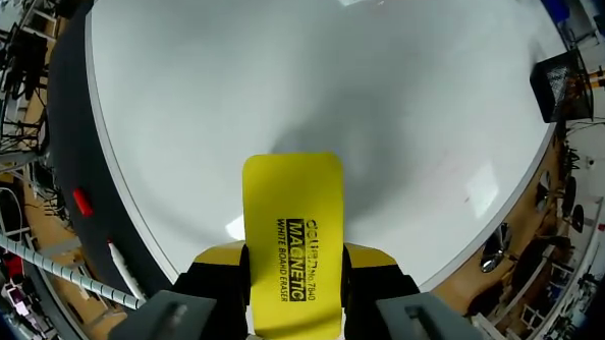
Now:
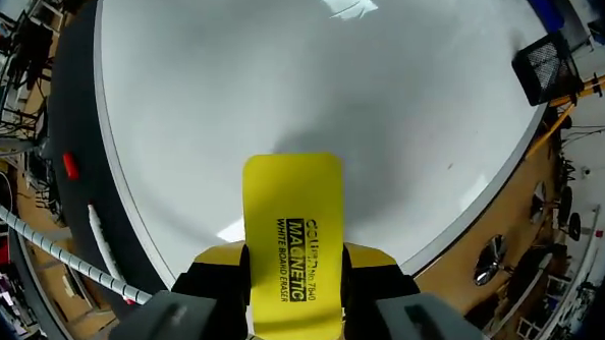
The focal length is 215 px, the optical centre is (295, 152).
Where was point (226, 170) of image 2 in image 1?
hidden
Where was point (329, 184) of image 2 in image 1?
moved
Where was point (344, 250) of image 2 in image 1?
on the gripper
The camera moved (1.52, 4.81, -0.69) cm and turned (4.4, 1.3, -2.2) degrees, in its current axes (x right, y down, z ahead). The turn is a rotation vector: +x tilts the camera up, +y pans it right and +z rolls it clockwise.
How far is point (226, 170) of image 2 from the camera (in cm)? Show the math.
In image 1: hidden, so can't triangulate
Depth by eye: about 15.6 cm
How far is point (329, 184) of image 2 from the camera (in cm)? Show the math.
In image 1: it moved, so can't triangulate
Depth by eye: about 9.7 cm
